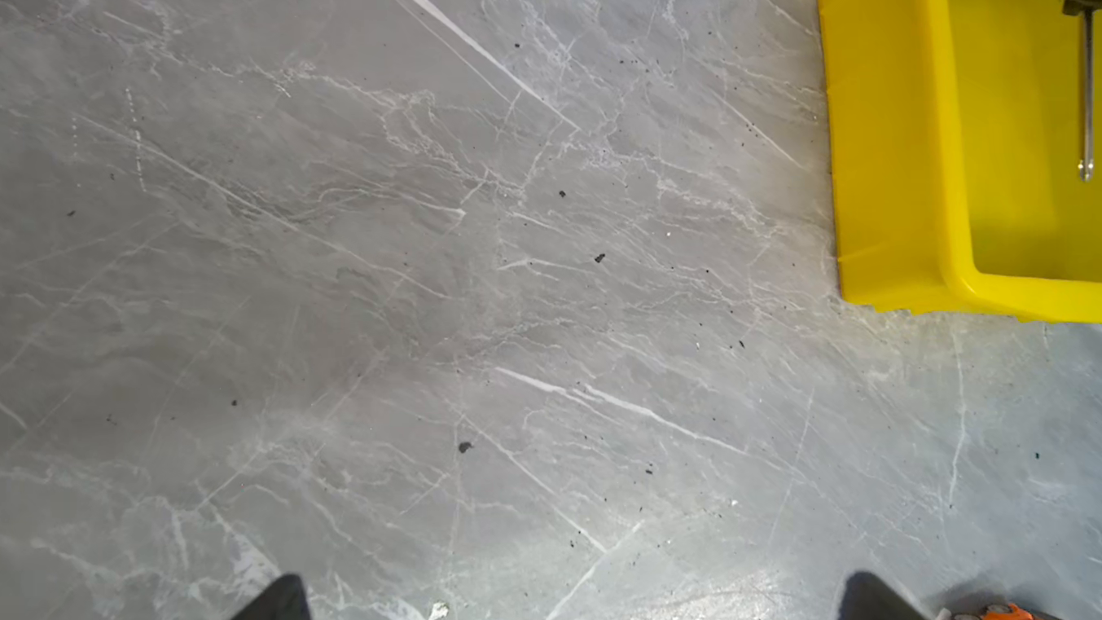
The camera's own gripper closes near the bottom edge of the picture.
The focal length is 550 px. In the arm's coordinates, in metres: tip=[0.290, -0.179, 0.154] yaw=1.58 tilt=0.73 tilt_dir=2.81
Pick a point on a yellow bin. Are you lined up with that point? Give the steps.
Yellow bin: at (932, 104)
Going straight down, the gripper lands at: (491, 501)
Gap right in the picture ~ 0.178 m
Gap up in the picture ~ 0.155 m
Picture right, in the arm's axes = (cos(yaw), sin(yaw)) = (cos(1.58), sin(1.58)) = (-0.009, 1.000)
Picture up, in the arm's axes = (-sin(yaw), cos(yaw)) = (-1.000, -0.009)
Move = gap right * picture right + gap up * picture up = 0.178 * (-0.009, 1.000) + 0.155 * (-1.000, -0.009) = (-0.157, 0.177) m
Goal = tip + move = (0.290, -0.179) + (-0.157, 0.177) = (0.133, -0.002) m
Distance to move = sqrt((-0.157)**2 + 0.177**2) = 0.237 m
Lined up (within 0.02 m)? 0.237 >= 0.02, so no
